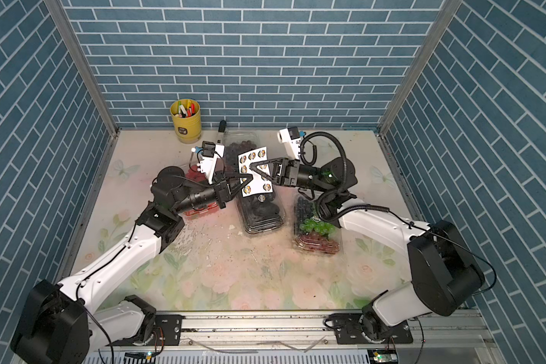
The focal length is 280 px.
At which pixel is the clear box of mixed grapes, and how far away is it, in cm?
(310, 233), 87.7 cm
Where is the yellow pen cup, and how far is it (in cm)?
(186, 113), 110.4 cm
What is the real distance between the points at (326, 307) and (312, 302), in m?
0.038
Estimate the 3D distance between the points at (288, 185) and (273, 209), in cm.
34.3
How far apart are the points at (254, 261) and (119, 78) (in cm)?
82.4
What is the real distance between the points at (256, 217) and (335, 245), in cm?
25.5
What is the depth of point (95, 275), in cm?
45.6
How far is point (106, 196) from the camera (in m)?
1.024
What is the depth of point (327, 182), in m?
0.630
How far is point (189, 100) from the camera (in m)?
1.116
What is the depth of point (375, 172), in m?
1.104
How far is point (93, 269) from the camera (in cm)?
46.3
